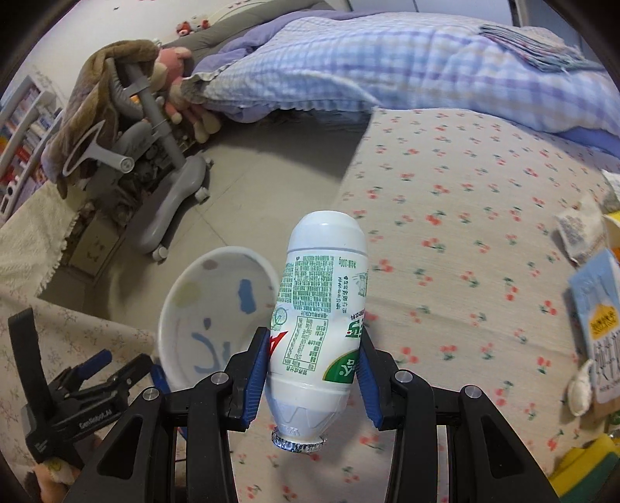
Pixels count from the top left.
From the lens, pixel (387, 259) is about 191 mm away.
From the viewpoint of this photo, the bin seen at (186, 302) is 300 mm away.
Pixel (438, 362) appears at a camera distance of 139 mm.
Between pixel (508, 351) and pixel (277, 371), the object deeper in the scene is pixel (508, 351).
Along the camera's viewing axis, pixel (179, 288) is 287 mm out.
In camera coordinates, pixel (342, 438) has a depth of 138 mm.
The bin seen at (186, 302) and pixel (508, 351) sit about 363 mm from each other.
From the lens, pixel (272, 68) is about 526 mm away.
